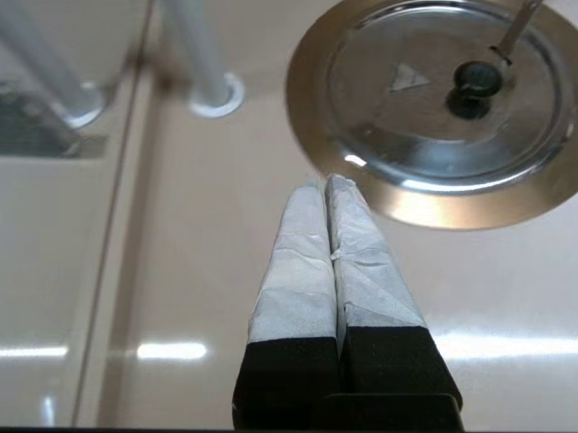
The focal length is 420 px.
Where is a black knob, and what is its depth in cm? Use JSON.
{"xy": [478, 78], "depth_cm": 38.1}
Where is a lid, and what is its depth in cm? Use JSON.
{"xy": [452, 168], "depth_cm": 37.1}
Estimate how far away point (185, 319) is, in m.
0.339
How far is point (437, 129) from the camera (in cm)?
38.6
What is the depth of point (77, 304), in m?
0.355
